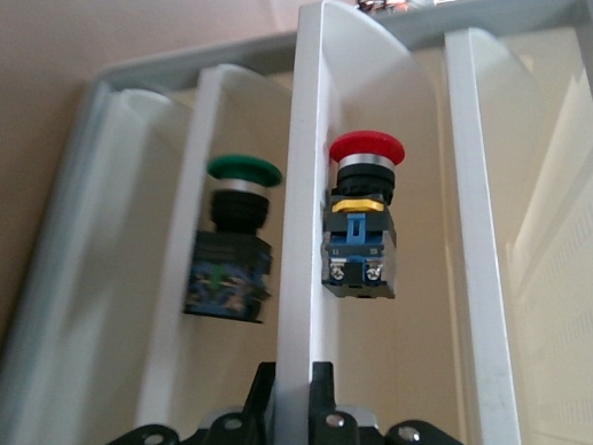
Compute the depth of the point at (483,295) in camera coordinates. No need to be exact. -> about 16 centimetres
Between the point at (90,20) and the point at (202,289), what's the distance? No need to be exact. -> about 20 centimetres
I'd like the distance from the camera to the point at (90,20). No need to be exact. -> about 28 centimetres
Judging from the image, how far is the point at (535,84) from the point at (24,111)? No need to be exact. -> about 27 centimetres
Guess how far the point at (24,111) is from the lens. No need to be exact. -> about 24 centimetres
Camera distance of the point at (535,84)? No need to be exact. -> about 23 centimetres
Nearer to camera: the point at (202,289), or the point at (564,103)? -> the point at (202,289)
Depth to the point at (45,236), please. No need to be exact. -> about 24 centimetres
